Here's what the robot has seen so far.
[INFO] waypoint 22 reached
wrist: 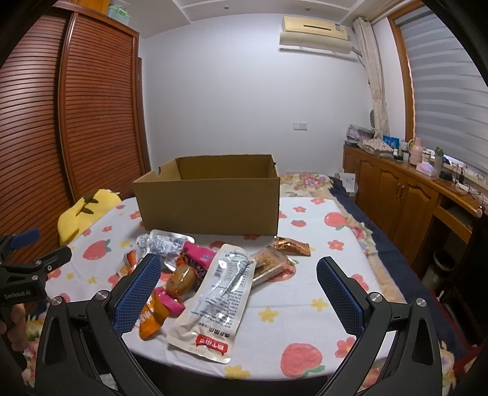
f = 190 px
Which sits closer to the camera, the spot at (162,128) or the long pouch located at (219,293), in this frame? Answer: The long pouch located at (219,293).
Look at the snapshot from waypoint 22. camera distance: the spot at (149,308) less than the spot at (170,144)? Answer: Yes.
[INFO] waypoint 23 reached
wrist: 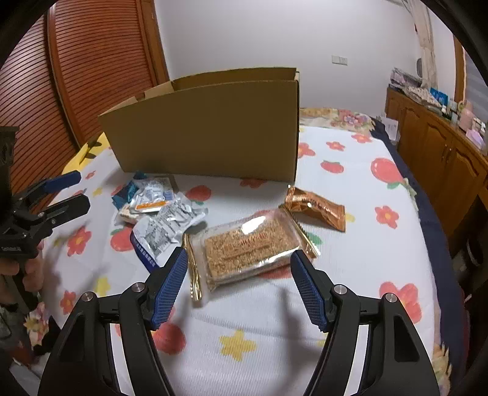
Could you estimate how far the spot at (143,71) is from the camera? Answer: 89.6 cm.
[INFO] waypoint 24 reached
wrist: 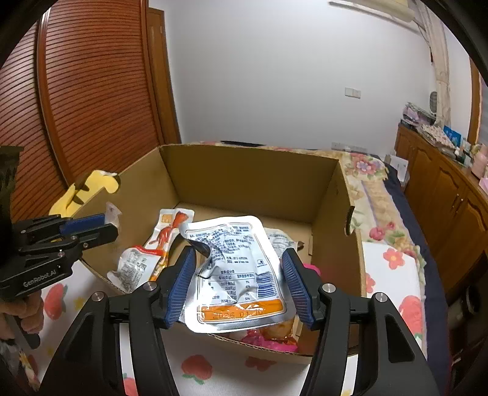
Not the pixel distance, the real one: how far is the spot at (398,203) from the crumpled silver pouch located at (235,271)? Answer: 99.2 cm.
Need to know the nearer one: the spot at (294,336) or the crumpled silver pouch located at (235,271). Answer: The crumpled silver pouch located at (235,271).
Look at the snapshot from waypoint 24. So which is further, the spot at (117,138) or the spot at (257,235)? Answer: The spot at (117,138).
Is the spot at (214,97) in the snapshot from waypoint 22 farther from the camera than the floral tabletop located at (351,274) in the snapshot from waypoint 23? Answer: Yes.
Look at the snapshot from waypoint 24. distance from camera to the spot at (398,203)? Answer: 69.4 cm.
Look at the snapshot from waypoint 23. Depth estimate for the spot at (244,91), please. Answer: 15.7 cm.
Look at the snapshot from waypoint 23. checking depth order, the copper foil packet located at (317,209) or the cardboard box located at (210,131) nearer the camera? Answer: The copper foil packet.
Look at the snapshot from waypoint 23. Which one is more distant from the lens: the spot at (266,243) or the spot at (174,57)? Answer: The spot at (174,57).
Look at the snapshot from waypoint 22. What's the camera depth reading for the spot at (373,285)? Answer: 21.8 cm.
